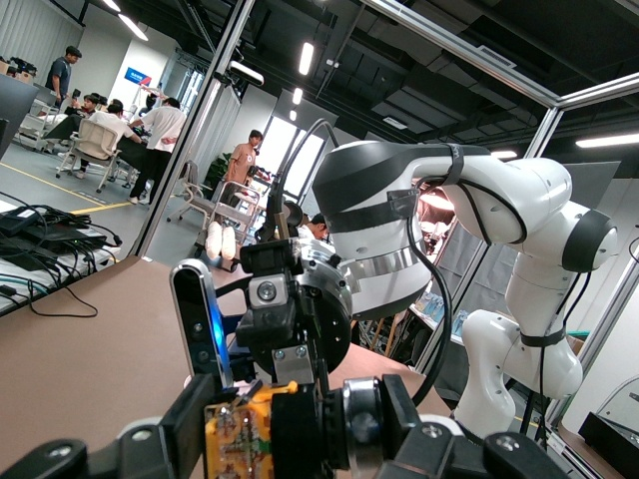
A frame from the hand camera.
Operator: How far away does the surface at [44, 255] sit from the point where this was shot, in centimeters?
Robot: around 108.0 centimeters
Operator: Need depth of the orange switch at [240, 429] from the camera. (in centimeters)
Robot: around 13.6 centimeters
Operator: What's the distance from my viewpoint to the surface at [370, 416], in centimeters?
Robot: around 13.5 centimeters
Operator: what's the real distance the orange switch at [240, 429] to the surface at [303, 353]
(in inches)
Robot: around 4.7 inches
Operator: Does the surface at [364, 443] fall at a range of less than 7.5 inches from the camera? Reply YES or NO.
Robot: YES
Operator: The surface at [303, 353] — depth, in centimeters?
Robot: around 25.3 centimeters
